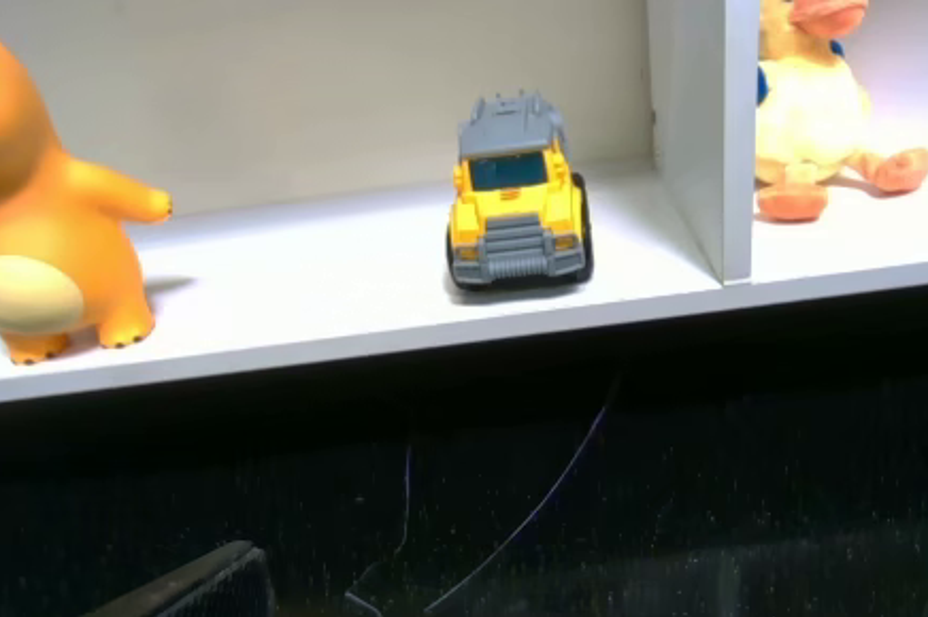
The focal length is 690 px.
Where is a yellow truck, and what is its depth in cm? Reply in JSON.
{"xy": [518, 237], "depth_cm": 28.4}
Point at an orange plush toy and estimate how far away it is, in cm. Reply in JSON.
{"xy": [26, 209], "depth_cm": 27.9}
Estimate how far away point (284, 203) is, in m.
0.46
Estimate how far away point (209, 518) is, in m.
0.35
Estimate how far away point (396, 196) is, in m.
0.44
